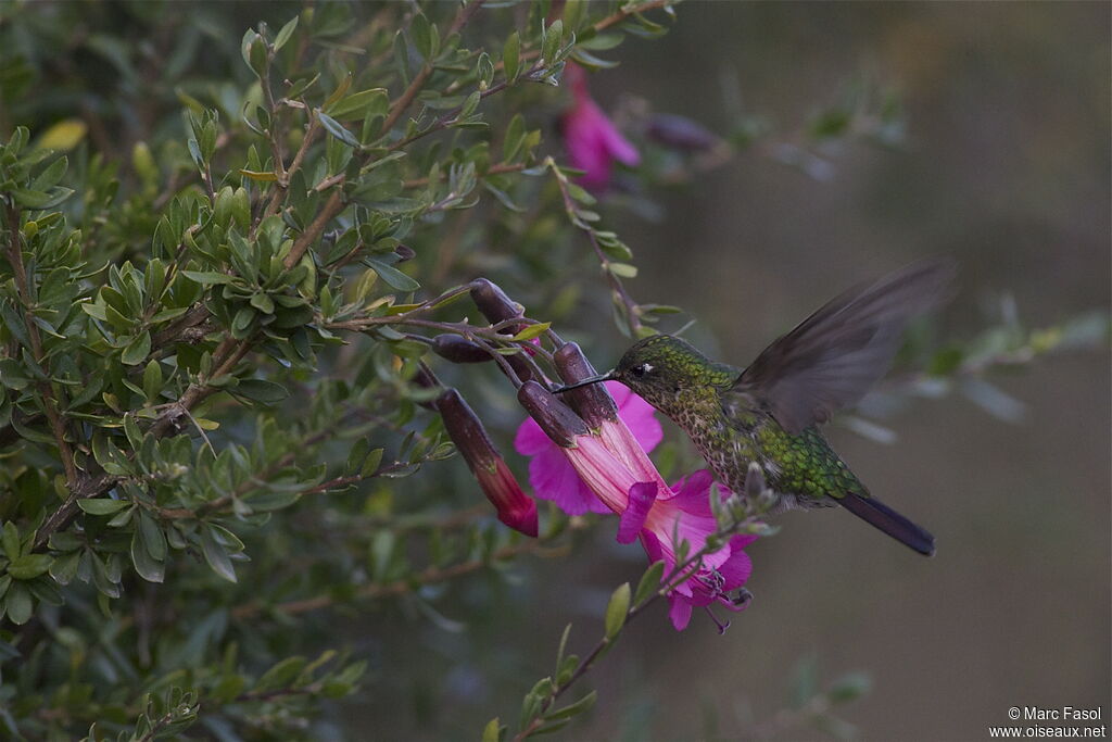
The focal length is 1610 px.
Question: Work out how far the pink tubular flower located at (631, 495) is from the camera's viewpoint. Give it in mm. No need to be exact. Just the number.
Answer: 402

Question: Is distance camera to the point at (41, 258) smaller than 700 mm? (Y/N)
Answer: Y.

Question: Q: distance between the pink tubular flower located at (631, 495) and the point at (10, 314)? Give it in mm. No need to be exact. Just the number.
Answer: 156

Question: between the point at (635, 397) and the point at (245, 491) which is further from camera
Answer: point at (635, 397)

Question: need distance the point at (245, 491) to the point at (635, 397)
Give it in mm. No need to be exact. Just the number.
Answer: 144

Question: Could you estimate how far the point at (10, 314) is from the camera? Give it in mm. No need to be exact. Just the number.
Answer: 383

